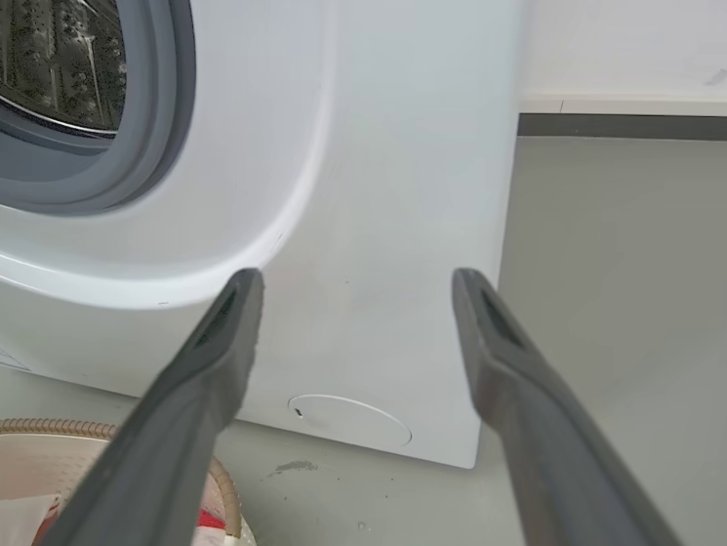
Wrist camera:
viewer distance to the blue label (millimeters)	not in view
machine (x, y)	(362, 152)
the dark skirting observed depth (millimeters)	743
